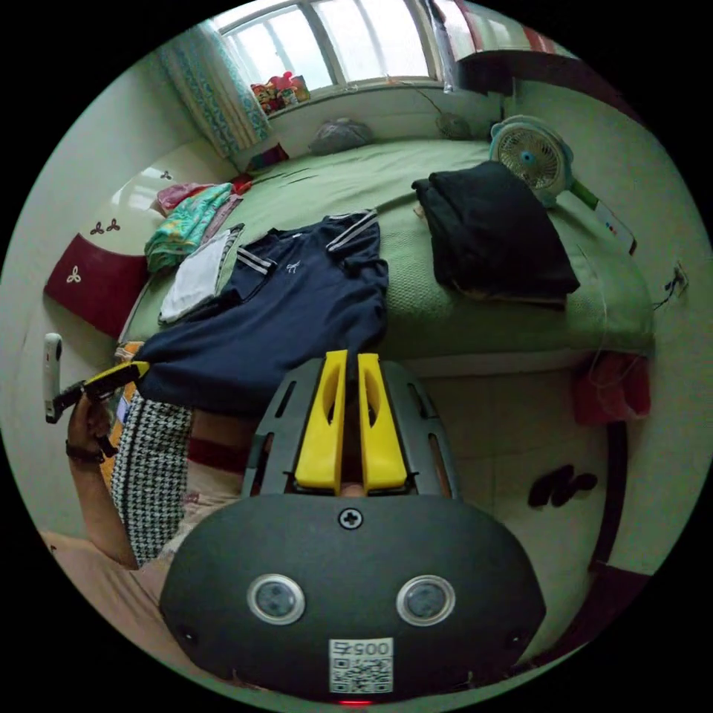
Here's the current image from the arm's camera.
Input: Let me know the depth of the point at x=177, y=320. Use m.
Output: Around 0.516m.
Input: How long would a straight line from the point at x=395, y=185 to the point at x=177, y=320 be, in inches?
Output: Around 33.4in.
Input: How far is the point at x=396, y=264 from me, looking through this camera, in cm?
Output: Around 39.6cm.
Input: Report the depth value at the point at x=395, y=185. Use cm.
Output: Around 54.2cm.
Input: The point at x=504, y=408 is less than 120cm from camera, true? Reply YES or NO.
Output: YES.
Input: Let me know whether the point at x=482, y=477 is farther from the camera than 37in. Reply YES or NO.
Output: NO.
